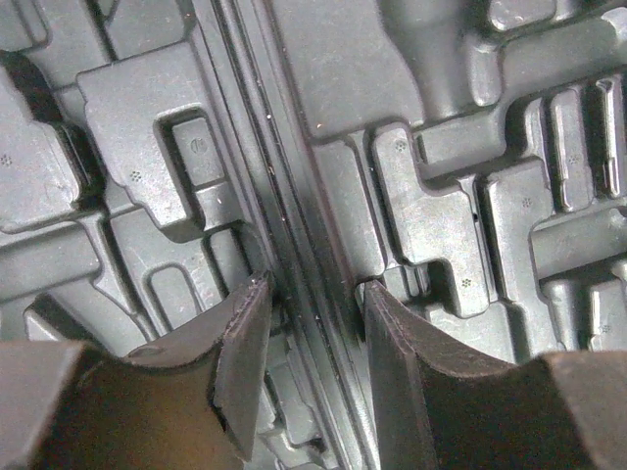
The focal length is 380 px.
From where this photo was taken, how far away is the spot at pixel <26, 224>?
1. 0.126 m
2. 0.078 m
1. 0.126 m
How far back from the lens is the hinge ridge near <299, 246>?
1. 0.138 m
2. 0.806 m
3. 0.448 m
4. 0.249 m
1. 0.138 m
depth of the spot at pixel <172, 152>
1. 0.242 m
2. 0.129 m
2. 0.129 m
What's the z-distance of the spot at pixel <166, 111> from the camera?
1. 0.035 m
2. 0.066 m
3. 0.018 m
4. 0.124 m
4. 0.124 m
